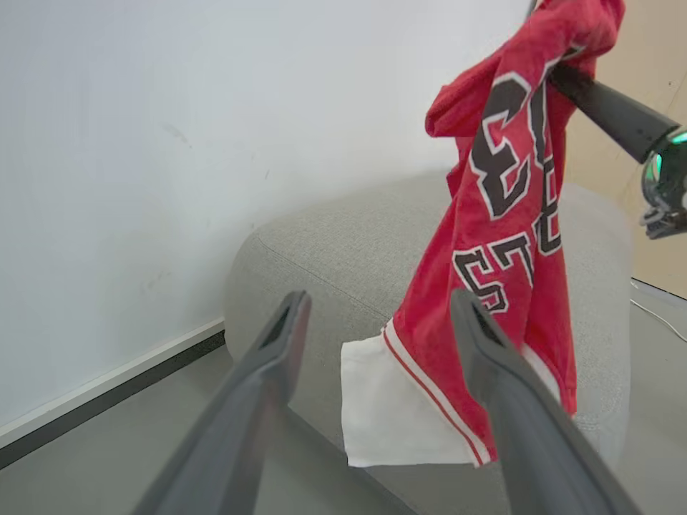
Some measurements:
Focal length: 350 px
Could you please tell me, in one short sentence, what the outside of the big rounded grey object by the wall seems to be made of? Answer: It seems to be covered in a woven grey fabric.
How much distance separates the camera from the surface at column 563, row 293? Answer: 20.8 cm.
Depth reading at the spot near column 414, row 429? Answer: 30.9 cm.
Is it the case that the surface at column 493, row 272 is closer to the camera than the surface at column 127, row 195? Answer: Yep.
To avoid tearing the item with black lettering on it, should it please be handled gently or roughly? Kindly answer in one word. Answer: Gently
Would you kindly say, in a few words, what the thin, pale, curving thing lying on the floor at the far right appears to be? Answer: A thin white cable
